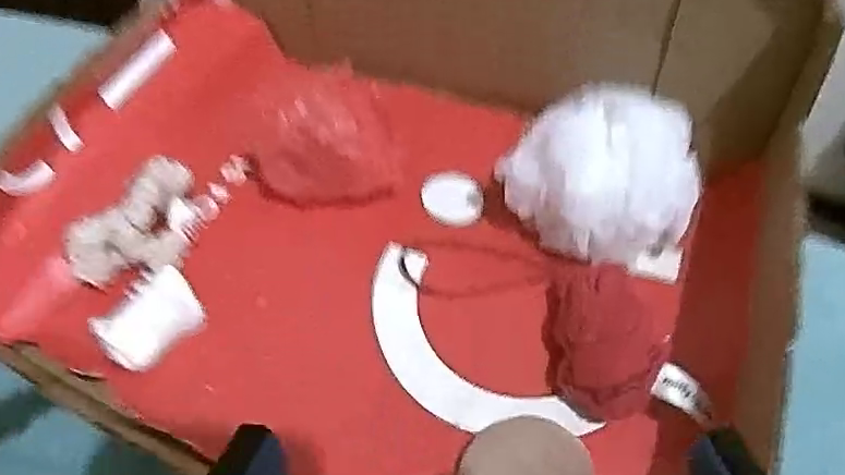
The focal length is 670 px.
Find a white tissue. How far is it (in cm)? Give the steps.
Position in the image: (606, 173)
Edge pixels: (498, 167), (700, 180)
Size in pixels = sqrt((700 - 498)^2 + (180 - 167)^2) = 202 px
Physical size: about 9.5 cm
Depth = focal length * physical size / size in pixels = 670 * 9.5 / 202 = 31.5 cm
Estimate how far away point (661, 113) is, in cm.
29.9
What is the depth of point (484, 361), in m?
0.286
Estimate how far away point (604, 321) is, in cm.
26.6
